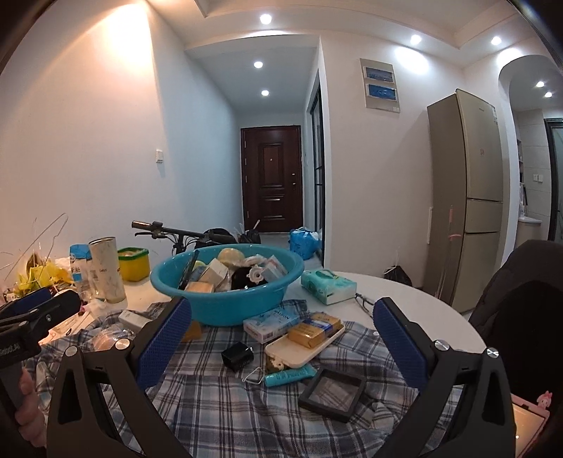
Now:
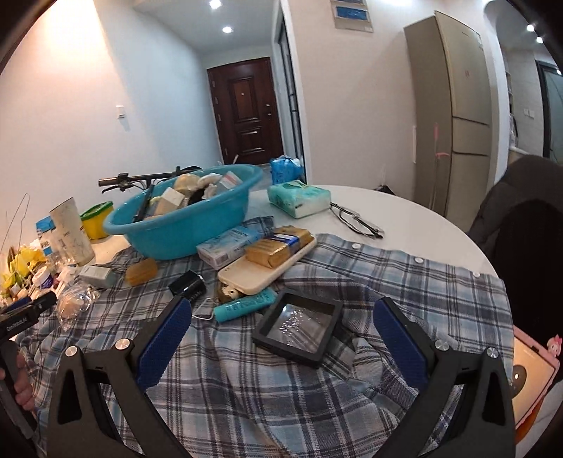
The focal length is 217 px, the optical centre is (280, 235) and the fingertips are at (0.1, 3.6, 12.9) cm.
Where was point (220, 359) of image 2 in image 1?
[271, 415]
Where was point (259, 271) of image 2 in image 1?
[300, 350]
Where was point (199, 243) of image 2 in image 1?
[246, 318]
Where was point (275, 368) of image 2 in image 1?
[315, 422]
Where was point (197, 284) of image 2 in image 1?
[247, 354]
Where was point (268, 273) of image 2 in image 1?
[308, 352]
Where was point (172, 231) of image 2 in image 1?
[222, 304]
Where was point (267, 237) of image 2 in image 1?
[305, 322]
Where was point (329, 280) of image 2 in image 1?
[357, 361]
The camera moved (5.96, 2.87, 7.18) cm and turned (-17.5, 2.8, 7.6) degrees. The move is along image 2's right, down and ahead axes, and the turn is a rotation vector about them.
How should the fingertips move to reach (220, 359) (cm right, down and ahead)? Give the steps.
Same point in image 1: (271, 415)
Lens distortion: too large to triangulate
Depth by eye: about 17.5 cm
Right of the camera: about -5.6 cm
Down from the camera: about 11.7 cm
From the fingertips = (right, down, depth) - fingertips = (-5.6, 11.7, 17.5) - (0.1, 3.6, 12.9) = (-5.7, 8.1, 4.6) cm
Would closing now pinch that exact spot? no
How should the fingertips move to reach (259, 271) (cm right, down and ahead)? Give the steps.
Same point in image 1: (300, 350)
Lens distortion: too large to triangulate
Depth by eye: about 27.8 cm
Right of the camera = (x - centre x) * depth / focal length = (259 - 280) * 27.8 / 217 = -2.7 cm
Down from the camera = (y - centre y) * depth / focal length = (271 - 235) * 27.8 / 217 = 4.6 cm
From the fingertips = (right, down, depth) - fingertips = (-2.7, 4.6, 27.8) - (0.1, 3.6, 12.9) = (-2.8, 1.0, 14.9) cm
Would closing now pinch that exact spot? no
